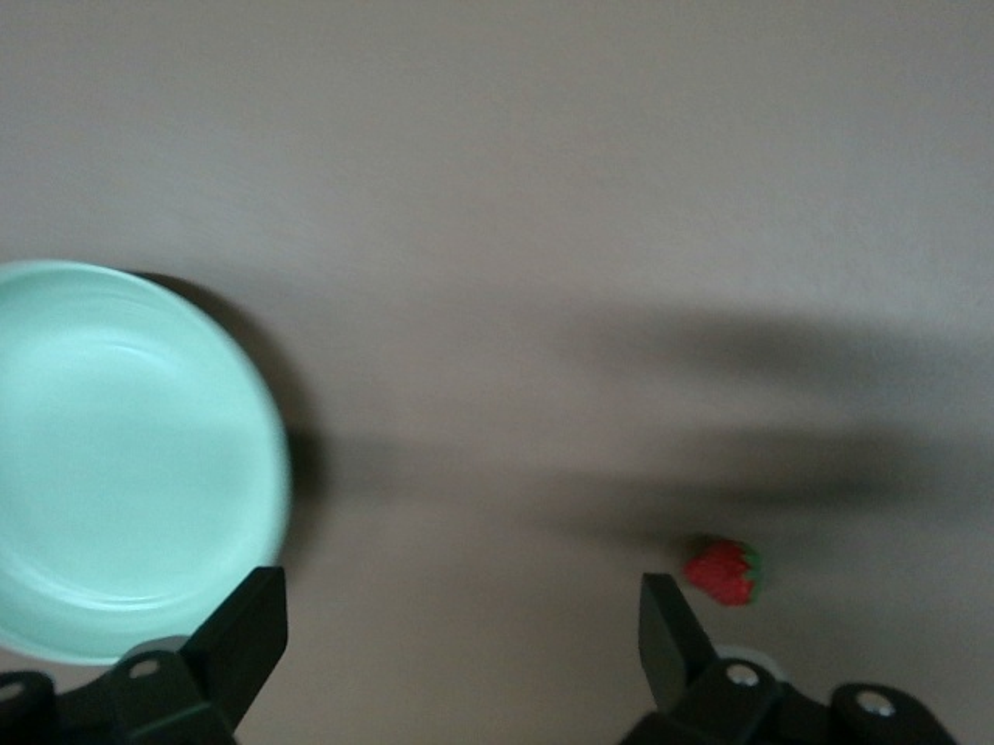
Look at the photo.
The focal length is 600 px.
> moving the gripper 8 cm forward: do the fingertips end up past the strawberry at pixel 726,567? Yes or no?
no
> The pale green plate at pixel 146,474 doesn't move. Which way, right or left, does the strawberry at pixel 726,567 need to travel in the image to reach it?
left
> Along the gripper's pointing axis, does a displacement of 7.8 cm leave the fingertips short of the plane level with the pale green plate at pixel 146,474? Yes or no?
yes
